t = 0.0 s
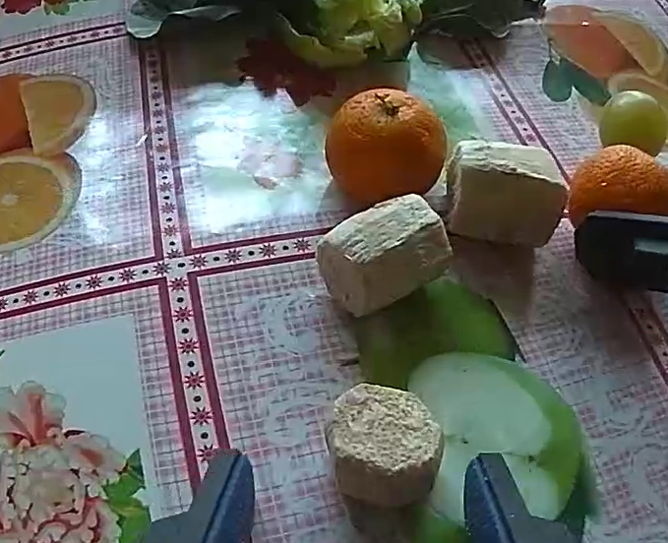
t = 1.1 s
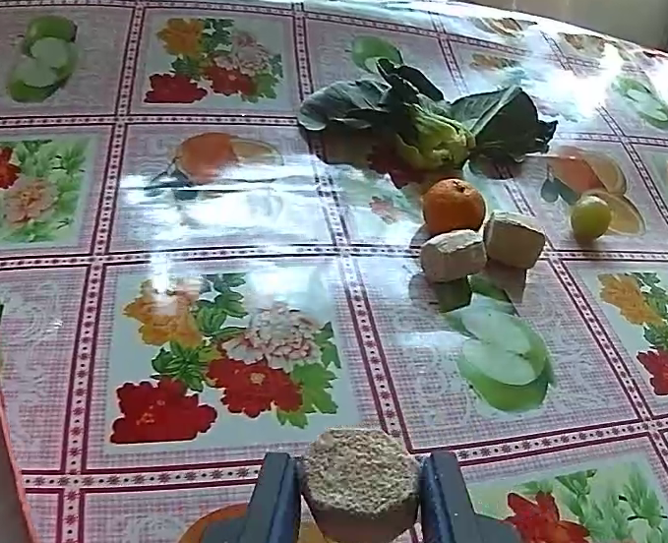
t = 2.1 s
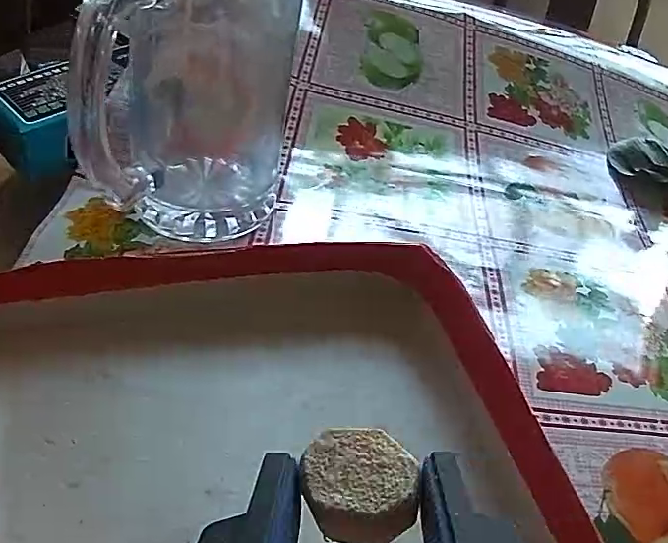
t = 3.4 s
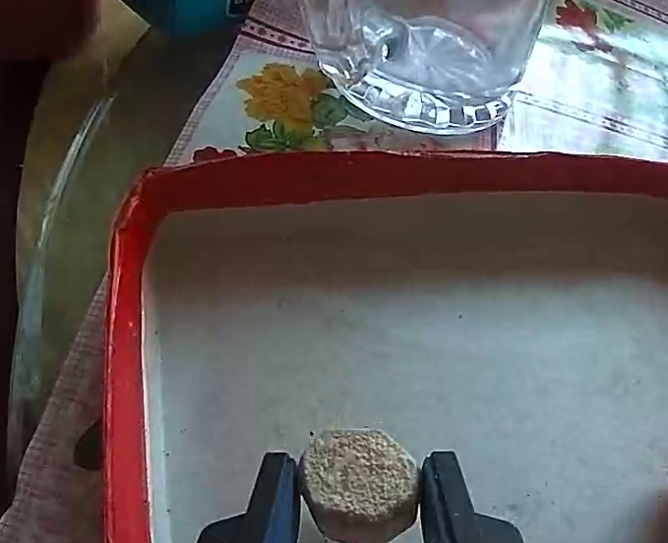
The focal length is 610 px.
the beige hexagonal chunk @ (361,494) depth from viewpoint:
11.3 centimeters
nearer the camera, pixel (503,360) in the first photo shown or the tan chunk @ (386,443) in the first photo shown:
the tan chunk @ (386,443) in the first photo shown
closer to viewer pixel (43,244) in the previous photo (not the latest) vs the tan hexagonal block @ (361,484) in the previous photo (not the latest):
the tan hexagonal block @ (361,484) in the previous photo (not the latest)
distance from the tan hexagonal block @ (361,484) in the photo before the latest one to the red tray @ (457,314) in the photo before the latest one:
15.3 centimeters
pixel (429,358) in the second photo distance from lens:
26.4 centimeters
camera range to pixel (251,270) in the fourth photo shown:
16.6 centimeters
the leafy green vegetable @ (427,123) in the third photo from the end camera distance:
36.3 centimeters
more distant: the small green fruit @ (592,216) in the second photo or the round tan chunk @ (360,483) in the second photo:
the small green fruit
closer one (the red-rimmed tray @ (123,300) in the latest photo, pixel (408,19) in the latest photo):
the red-rimmed tray @ (123,300) in the latest photo
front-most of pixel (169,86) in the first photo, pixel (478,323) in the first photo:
pixel (478,323) in the first photo
